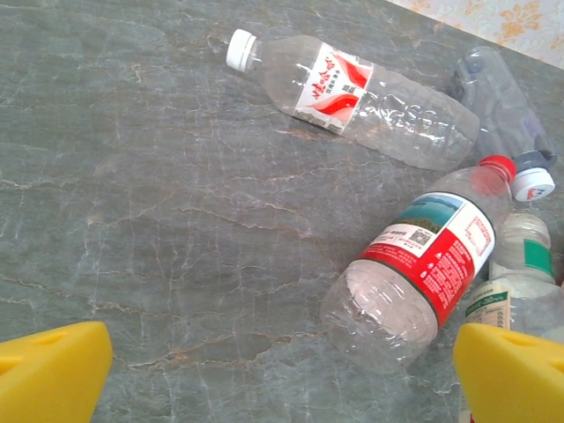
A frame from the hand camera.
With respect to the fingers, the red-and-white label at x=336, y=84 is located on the right.
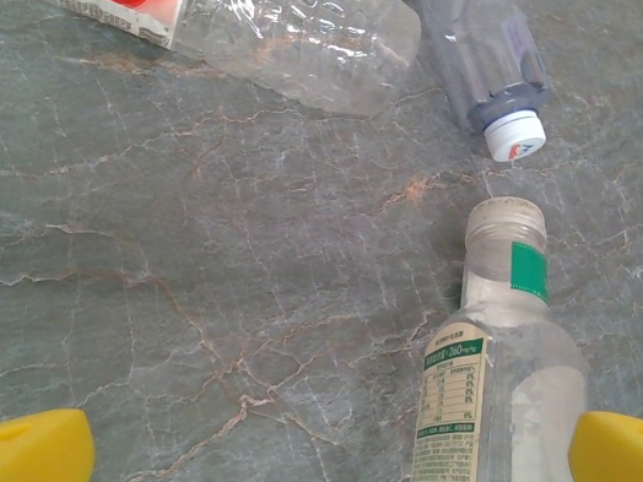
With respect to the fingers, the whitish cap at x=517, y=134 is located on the right.
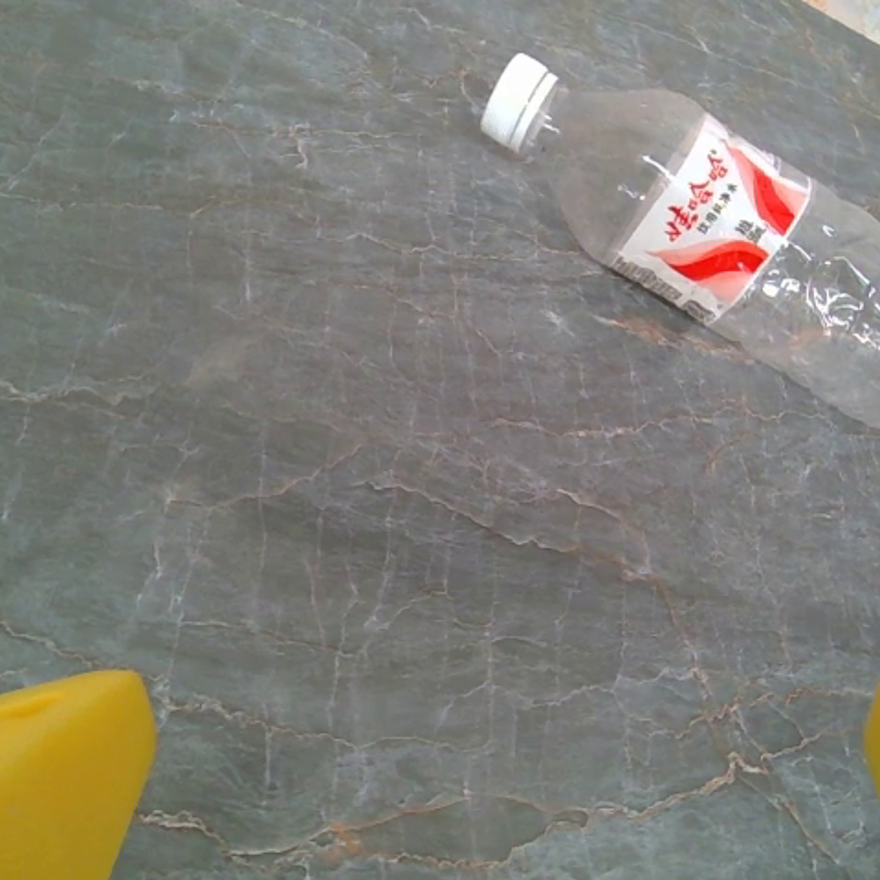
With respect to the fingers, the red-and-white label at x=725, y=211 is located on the right.
